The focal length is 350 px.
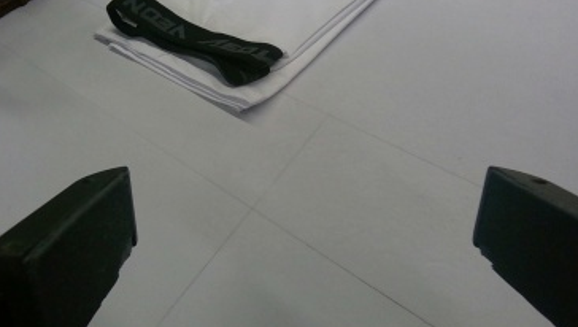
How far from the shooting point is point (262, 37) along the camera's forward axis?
29.6 cm

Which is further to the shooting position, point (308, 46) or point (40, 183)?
point (308, 46)

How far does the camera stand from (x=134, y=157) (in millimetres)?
239

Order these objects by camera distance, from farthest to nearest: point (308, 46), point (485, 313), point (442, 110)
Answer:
point (308, 46)
point (442, 110)
point (485, 313)

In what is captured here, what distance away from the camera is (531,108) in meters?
0.254

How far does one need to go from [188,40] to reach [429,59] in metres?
0.199

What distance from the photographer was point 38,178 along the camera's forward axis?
0.760ft

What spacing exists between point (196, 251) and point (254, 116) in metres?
0.107

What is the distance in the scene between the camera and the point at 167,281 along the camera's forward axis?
0.633ft

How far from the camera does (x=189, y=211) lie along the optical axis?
216 millimetres

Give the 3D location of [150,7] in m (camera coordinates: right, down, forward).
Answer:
(-0.123, -0.138, 0.295)

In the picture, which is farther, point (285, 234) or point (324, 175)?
point (324, 175)

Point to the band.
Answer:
(189, 34)

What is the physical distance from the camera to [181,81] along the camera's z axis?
0.276 m

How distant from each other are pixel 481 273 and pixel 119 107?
0.888ft

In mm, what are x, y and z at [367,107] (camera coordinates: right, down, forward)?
(58, -42, 259)

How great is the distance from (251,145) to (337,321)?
12.4cm

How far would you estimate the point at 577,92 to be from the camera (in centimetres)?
26.2
